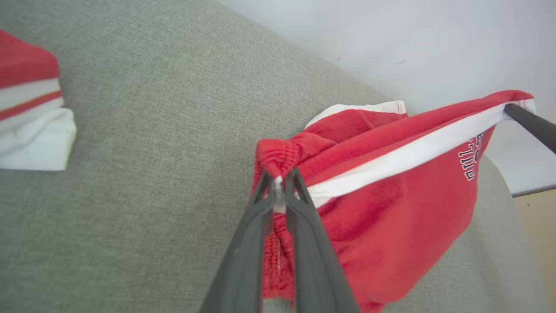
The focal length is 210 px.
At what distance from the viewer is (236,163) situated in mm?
143

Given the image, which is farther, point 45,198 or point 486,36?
point 486,36

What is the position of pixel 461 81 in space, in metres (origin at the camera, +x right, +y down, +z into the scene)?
(0.417, -0.154, 0.462)

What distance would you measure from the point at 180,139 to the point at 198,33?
104mm

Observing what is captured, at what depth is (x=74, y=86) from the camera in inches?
4.58

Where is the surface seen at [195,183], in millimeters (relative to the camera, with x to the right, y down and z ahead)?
(-48, 20, 126)

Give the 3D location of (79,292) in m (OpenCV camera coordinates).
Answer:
(-0.086, 0.062, 0.087)

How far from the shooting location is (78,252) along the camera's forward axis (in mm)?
92

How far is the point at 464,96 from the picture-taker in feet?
1.649

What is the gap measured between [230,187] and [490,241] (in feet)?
1.259

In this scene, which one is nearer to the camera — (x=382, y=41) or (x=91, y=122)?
(x=91, y=122)

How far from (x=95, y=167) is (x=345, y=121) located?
0.598ft

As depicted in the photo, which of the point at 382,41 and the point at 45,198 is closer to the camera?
the point at 45,198

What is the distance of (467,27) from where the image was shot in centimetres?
35.8

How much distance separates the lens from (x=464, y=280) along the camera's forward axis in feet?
0.715

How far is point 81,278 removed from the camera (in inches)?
3.50

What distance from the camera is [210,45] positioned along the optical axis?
0.178m

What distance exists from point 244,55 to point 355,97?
145mm

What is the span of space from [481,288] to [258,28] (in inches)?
15.38

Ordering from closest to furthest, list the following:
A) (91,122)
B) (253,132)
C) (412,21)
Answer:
(91,122) → (253,132) → (412,21)

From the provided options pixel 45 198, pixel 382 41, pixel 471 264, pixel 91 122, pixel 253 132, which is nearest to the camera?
pixel 45 198

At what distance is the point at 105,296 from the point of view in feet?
0.297

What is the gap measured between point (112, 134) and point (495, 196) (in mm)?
581
